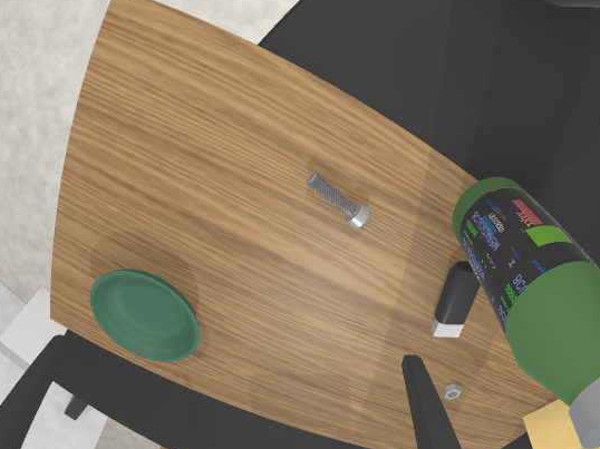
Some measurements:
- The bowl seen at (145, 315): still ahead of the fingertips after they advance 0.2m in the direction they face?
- no
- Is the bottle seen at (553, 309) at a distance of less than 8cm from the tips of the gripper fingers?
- no
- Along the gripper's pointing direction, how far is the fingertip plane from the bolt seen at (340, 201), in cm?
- 10.2cm
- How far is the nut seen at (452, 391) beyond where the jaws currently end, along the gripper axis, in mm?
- 100mm
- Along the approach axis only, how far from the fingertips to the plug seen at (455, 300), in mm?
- 93mm
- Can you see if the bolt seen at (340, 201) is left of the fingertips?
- no
